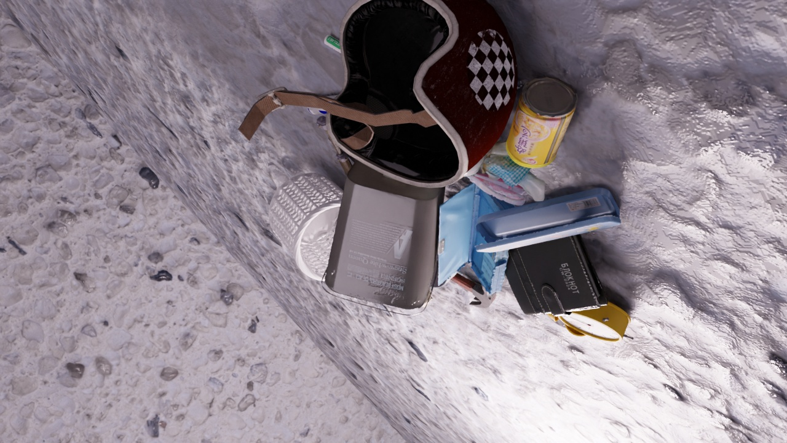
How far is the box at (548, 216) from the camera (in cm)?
80.8
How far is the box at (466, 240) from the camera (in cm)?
96.1
